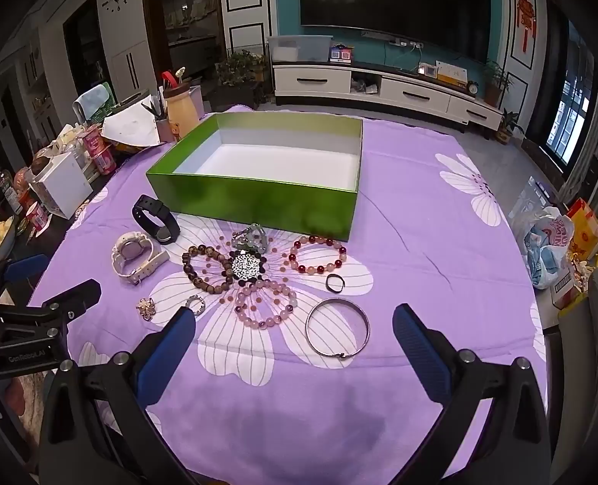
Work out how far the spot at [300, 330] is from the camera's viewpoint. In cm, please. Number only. 21.1
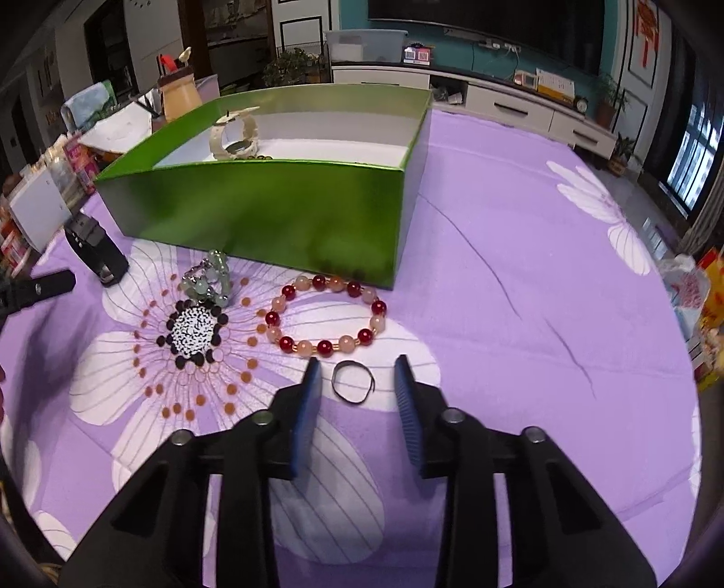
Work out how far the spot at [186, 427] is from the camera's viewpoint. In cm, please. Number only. 10.9
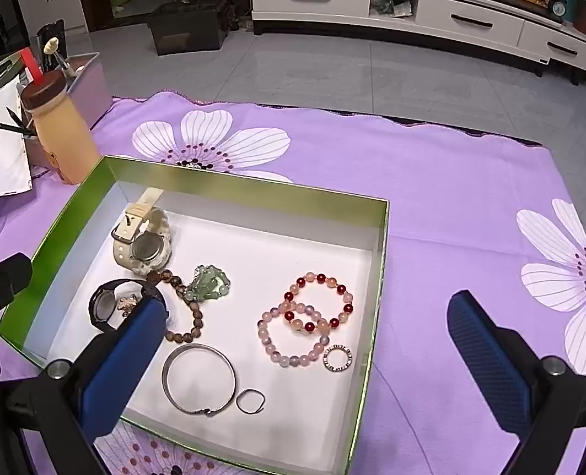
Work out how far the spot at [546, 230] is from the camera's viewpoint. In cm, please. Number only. 31.8
